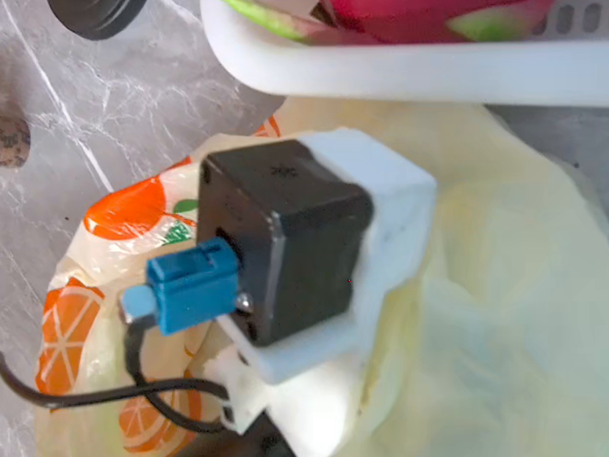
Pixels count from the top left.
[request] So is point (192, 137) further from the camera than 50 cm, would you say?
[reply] Nope.
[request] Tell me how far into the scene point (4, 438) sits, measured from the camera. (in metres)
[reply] Maybe 0.412 m.
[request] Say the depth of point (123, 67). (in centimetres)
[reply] I'd estimate 34.8 cm.
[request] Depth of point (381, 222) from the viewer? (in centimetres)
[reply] 10.3 cm or so.
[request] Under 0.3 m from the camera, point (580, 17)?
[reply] Yep.
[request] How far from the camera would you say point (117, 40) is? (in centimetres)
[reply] 35.3 cm.
